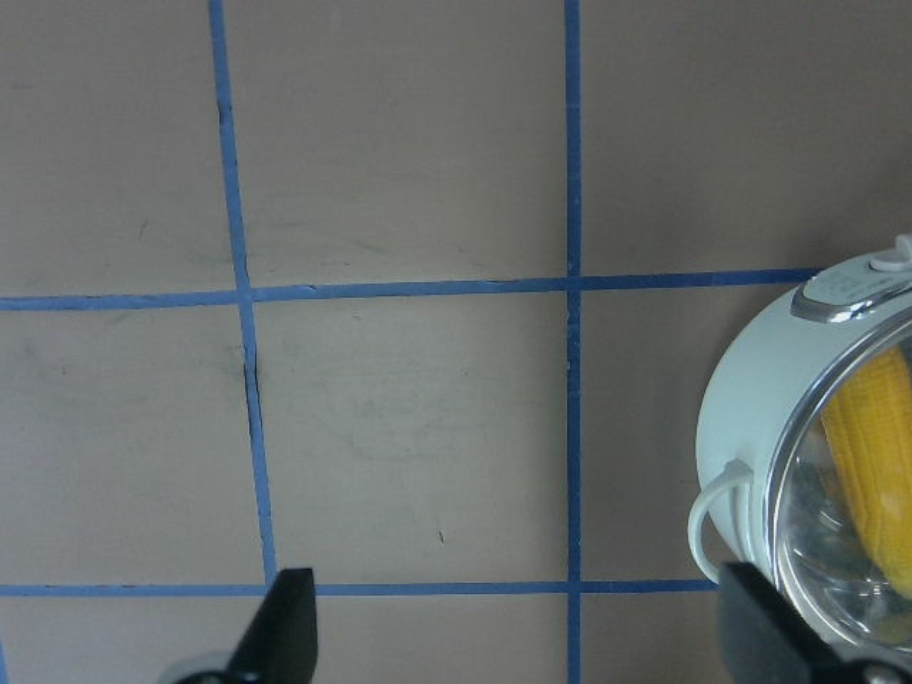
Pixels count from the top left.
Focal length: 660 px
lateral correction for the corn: Right 22.8 cm.
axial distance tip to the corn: 22.8 cm.
